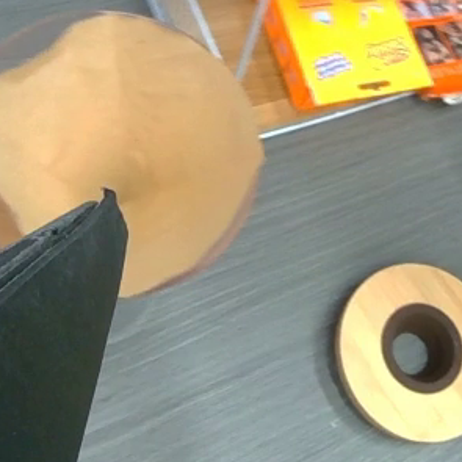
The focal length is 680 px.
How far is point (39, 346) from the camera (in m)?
0.103
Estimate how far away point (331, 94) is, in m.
0.504
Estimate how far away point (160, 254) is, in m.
0.257
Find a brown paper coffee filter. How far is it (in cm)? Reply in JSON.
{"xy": [119, 115], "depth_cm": 30.4}
